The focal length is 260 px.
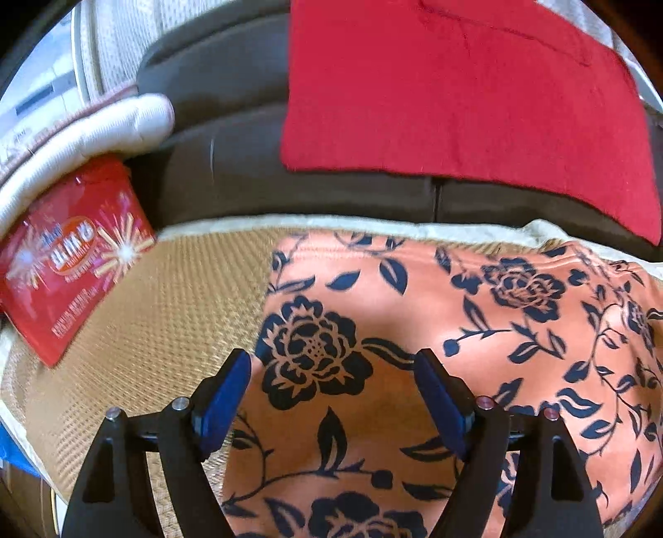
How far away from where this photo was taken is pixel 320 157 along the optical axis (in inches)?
12.73

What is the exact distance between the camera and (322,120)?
1.008ft

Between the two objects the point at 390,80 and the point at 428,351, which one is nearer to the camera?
the point at 428,351

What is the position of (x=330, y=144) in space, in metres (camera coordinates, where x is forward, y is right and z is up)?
(0.314, 0.002, 0.189)

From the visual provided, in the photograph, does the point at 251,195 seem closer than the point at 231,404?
No

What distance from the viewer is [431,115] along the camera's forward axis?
268 millimetres

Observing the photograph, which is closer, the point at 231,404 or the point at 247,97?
the point at 231,404

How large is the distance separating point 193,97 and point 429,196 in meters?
0.502

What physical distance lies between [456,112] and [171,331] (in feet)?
1.359

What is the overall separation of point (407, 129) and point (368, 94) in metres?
0.077

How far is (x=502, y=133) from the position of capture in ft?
0.806

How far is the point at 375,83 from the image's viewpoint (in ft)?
0.901

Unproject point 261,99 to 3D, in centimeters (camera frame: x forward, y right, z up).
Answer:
(34.8, -11.9, 32.0)

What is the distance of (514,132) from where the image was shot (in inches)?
9.40

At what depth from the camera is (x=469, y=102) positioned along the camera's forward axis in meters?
0.246

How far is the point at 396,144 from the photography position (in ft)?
0.963

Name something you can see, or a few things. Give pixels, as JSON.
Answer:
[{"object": "woven mat", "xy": [174, 298]}]

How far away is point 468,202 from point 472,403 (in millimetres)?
318
